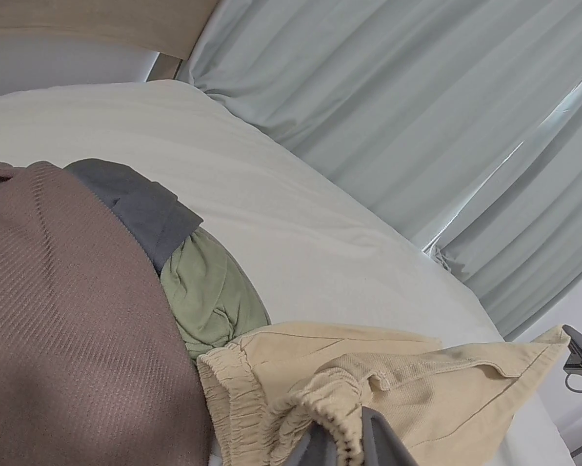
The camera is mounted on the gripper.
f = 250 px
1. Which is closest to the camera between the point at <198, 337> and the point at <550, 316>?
The point at <198, 337>.
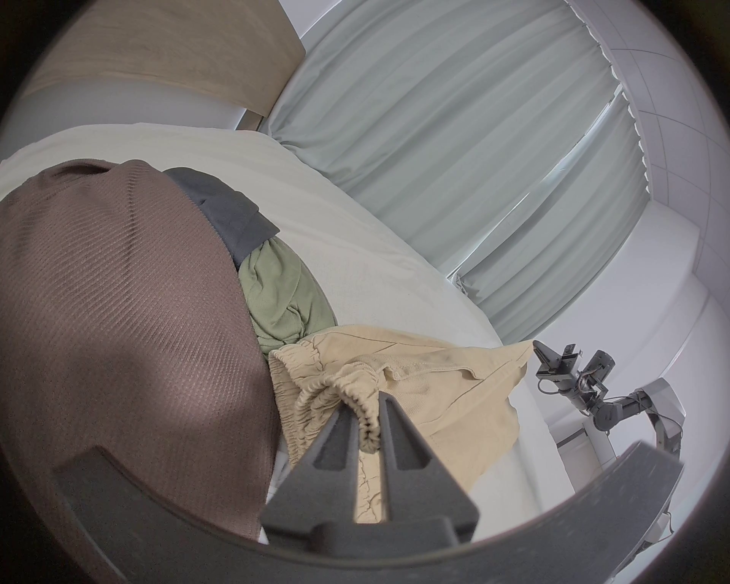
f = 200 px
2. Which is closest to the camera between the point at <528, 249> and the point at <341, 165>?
The point at <341, 165>.
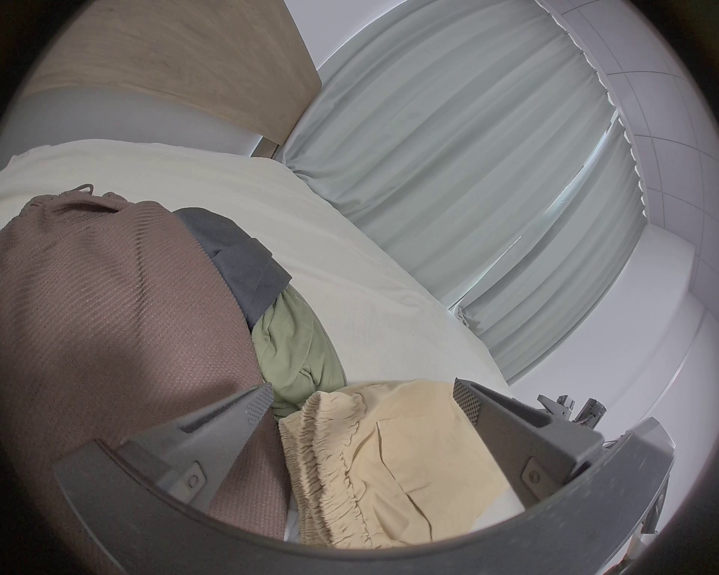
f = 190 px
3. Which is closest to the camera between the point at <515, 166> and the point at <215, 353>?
The point at <215, 353>.
